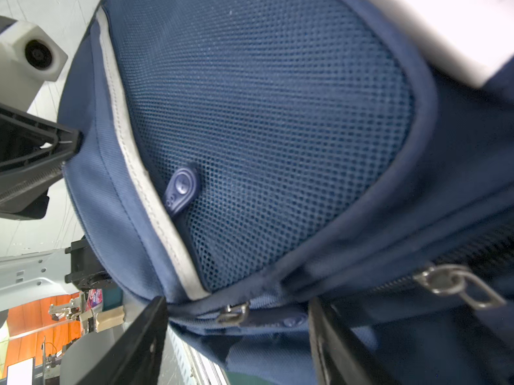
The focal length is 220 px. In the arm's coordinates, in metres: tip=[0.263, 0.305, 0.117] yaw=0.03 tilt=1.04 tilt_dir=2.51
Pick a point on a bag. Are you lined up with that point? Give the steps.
Bag: at (314, 119)
Going straight down, the gripper lands at: (231, 309)
Error right in the picture ~ 0.041 m
Error up in the picture ~ 0.068 m
Picture right, in the arm's axes = (cos(yaw), sin(yaw)) = (cos(0.03), sin(0.03)) = (1.000, 0.030)
Picture up, in the arm's axes = (-sin(yaw), cos(yaw)) = (-0.030, 1.000)
Move = error right * picture right + error up * picture up = 0.041 * (1.000, 0.030) + 0.068 * (-0.030, 1.000) = (0.039, 0.069) m
New position = tip + move = (0.263, 0.305) + (0.039, 0.069) = (0.302, 0.374) m
Length of the move = sqrt(0.039**2 + 0.069**2) = 0.079 m
Lined up (within 0.02 m)? 0.079 >= 0.02, so no
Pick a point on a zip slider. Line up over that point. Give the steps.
Zip slider: at (445, 279)
Going straight down, the gripper lands at: (231, 309)
Error right in the picture ~ 0.062 m
Error up in the picture ~ 0.020 m
Picture right, in the arm's axes = (cos(yaw), sin(yaw)) = (cos(0.03), sin(0.03)) = (1.000, 0.030)
Picture up, in the arm's axes = (-sin(yaw), cos(yaw)) = (-0.030, 1.000)
Move = error right * picture right + error up * picture up = 0.062 * (1.000, 0.030) + 0.020 * (-0.030, 1.000) = (0.061, 0.022) m
New position = tip + move = (0.263, 0.305) + (0.061, 0.022) = (0.324, 0.327) m
Length of the move = sqrt(0.061**2 + 0.022**2) = 0.065 m
Lined up to begin with (within 0.02 m)? 0.065 >= 0.02, so no
